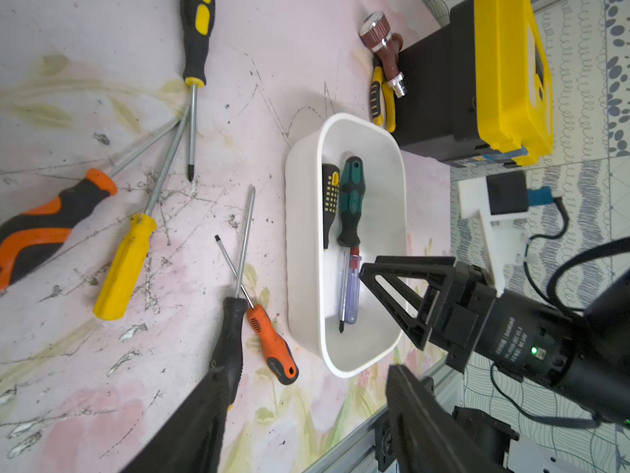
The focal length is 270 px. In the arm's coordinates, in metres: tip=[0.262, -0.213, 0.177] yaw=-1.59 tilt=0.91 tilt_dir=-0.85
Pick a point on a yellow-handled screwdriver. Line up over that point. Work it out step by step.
Yellow-handled screwdriver: pixel (124, 266)
Going straight down, the gripper lands at: (168, 314)
Offset right in the picture: about -0.034 m
Offset up in the picture: about 0.036 m
Picture right, in the arm's axes = (cos(yaw), sin(yaw)) = (cos(-1.59), sin(-1.59)) = (-0.019, -1.000)
Picture up, in the arm's axes = (-sin(yaw), cos(yaw)) = (1.000, -0.019)
Move = offset right * picture right + offset up * picture up = -0.034 * (-0.019, -1.000) + 0.036 * (1.000, -0.019) = (0.037, 0.033) m
New position = tip + move = (0.262, -0.213) + (0.037, 0.033) = (0.299, -0.180) m
Distance to move = sqrt(0.037^2 + 0.033^2) = 0.050 m
Already lined up (within 0.02 m)? 0.050 >= 0.02, so no
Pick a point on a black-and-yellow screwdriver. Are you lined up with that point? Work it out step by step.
Black-and-yellow screwdriver: pixel (194, 37)
Going straight down, the gripper lands at: (168, 314)
Offset right in the picture: about 0.002 m
Offset up in the picture: about 0.203 m
Picture right, in the arm's axes = (cos(yaw), sin(yaw)) = (cos(-1.59), sin(-1.59)) = (-0.019, -1.000)
Picture up, in the arm's axes = (-sin(yaw), cos(yaw)) = (1.000, -0.019)
Move = offset right * picture right + offset up * picture up = 0.002 * (-0.019, -1.000) + 0.203 * (1.000, -0.019) = (0.203, -0.006) m
New position = tip + move = (0.262, -0.213) + (0.203, -0.006) = (0.465, -0.219) m
Distance to move = sqrt(0.203^2 + (-0.006)^2) = 0.203 m
Lined up (within 0.02 m)? 0.203 >= 0.02, so no
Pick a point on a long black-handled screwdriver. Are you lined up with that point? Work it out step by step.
Long black-handled screwdriver: pixel (231, 329)
Going straight down, the gripper lands at: (168, 314)
Offset right in the picture: about 0.046 m
Offset up in the picture: about -0.016 m
Picture right, in the arm's axes = (cos(yaw), sin(yaw)) = (cos(-1.59), sin(-1.59)) = (-0.019, -1.000)
Picture up, in the arm's axes = (-sin(yaw), cos(yaw)) = (1.000, -0.019)
Move = offset right * picture right + offset up * picture up = 0.046 * (-0.019, -1.000) + (-0.016) * (1.000, -0.019) = (-0.017, -0.046) m
New position = tip + move = (0.262, -0.213) + (-0.017, -0.046) = (0.245, -0.259) m
Distance to move = sqrt((-0.017)^2 + (-0.046)^2) = 0.049 m
Lined up (within 0.02 m)? 0.049 >= 0.02, so no
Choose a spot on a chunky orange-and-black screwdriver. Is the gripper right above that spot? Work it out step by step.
Chunky orange-and-black screwdriver: pixel (35, 233)
Going straight down, the gripper lands at: (168, 314)
Offset right in the picture: about -0.076 m
Offset up in the picture: about 0.054 m
Picture right, in the arm's axes = (cos(yaw), sin(yaw)) = (cos(-1.59), sin(-1.59)) = (-0.019, -1.000)
Picture up, in the arm's axes = (-sin(yaw), cos(yaw)) = (1.000, -0.019)
Move = offset right * picture right + offset up * picture up = -0.076 * (-0.019, -1.000) + 0.054 * (1.000, -0.019) = (0.055, 0.075) m
New position = tip + move = (0.262, -0.213) + (0.055, 0.075) = (0.317, -0.138) m
Distance to move = sqrt(0.055^2 + 0.075^2) = 0.093 m
Lined up (within 0.02 m)? 0.093 >= 0.02, so no
